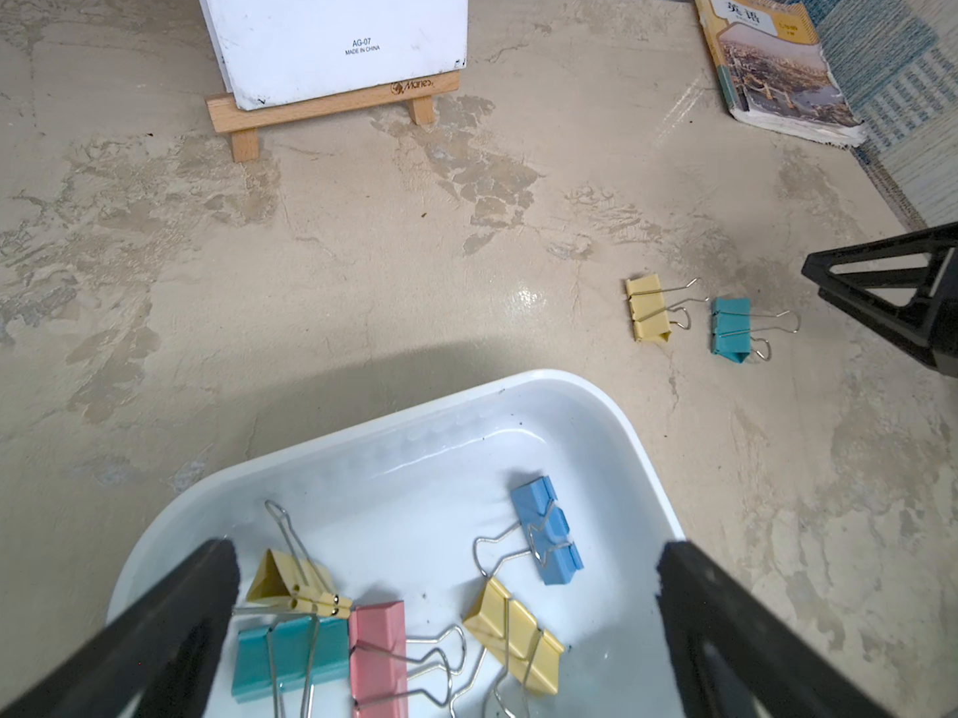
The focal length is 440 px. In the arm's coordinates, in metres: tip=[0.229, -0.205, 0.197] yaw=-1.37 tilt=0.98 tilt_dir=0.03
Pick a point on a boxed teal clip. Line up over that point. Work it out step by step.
Boxed teal clip: pixel (285, 657)
Where the gripper would land: (376, 561)
Offset right in the image ≈ -0.039 m
Offset up in the image ≈ -0.037 m
Image right, in the arm's axes = (cos(yaw), sin(yaw)) = (cos(-1.37), sin(-1.37)) = (0.199, -0.980)
Image up, in the arm's axes = (-sin(yaw), cos(yaw)) = (0.980, 0.199)
Move = offset right * image right + offset up * image up = -0.039 * (0.199, -0.980) + (-0.037) * (0.980, 0.199) = (-0.044, 0.031) m
Goal = tip + move = (0.229, -0.205) + (-0.044, 0.031) = (0.185, -0.174) m
Distance to move = sqrt((-0.044)^2 + 0.031^2) = 0.054 m
Lined up already (within 0.02 m)? 0.054 >= 0.02, so no
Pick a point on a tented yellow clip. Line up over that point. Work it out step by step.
Tented yellow clip: pixel (293, 581)
Where the gripper would land: (376, 561)
Offset right in the image ≈ -0.039 m
Offset up in the image ≈ -0.007 m
Image right, in the arm's axes = (cos(yaw), sin(yaw)) = (cos(-1.37), sin(-1.37)) = (0.199, -0.980)
Image up, in the arm's axes = (-sin(yaw), cos(yaw)) = (0.980, 0.199)
Move = offset right * image right + offset up * image up = -0.039 * (0.199, -0.980) + (-0.007) * (0.980, 0.199) = (-0.015, 0.037) m
Goal = tip + move = (0.229, -0.205) + (-0.015, 0.037) = (0.214, -0.168) m
Distance to move = sqrt((-0.015)^2 + 0.037^2) = 0.040 m
Lined up already (within 0.02 m)? 0.040 >= 0.02, so no
